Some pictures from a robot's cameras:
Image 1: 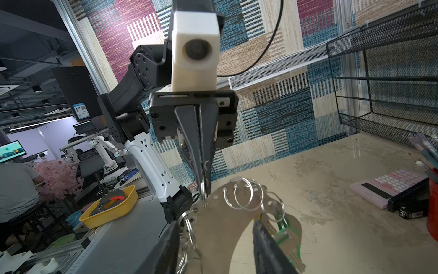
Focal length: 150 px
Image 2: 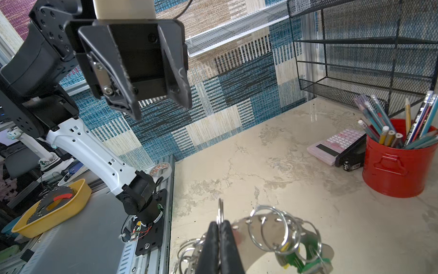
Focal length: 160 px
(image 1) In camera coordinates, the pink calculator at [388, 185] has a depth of 39 centimetres.
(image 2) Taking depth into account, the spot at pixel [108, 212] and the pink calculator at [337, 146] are 79 centimetres apart.
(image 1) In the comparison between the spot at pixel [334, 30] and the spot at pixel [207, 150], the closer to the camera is the spot at pixel [207, 150].
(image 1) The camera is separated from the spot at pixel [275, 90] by 69 centimetres.
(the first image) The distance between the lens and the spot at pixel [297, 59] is 62 centimetres.
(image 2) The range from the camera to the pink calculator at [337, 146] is 45 centimetres.
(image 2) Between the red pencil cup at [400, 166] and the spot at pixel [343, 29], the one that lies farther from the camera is the spot at pixel [343, 29].
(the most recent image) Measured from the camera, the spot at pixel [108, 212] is 60 centimetres away.
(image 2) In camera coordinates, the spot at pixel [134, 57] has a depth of 16 centimetres.
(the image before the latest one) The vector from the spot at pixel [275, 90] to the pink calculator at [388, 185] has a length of 47 centimetres.
